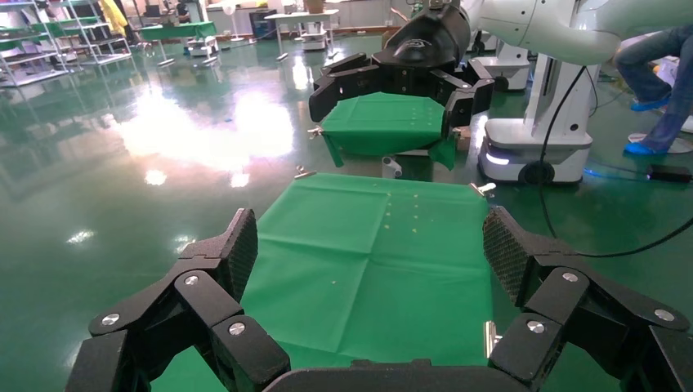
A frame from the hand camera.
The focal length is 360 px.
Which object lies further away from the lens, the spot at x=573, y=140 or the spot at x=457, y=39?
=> spot at x=573, y=140
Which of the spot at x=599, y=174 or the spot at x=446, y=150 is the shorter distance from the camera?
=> spot at x=446, y=150
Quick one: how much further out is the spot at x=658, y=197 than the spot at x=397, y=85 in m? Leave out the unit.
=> 1.85
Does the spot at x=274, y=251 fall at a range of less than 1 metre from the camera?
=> Yep.
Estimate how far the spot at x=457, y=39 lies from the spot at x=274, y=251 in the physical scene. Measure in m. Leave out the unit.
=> 0.64
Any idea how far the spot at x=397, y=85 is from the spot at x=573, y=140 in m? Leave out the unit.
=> 2.31
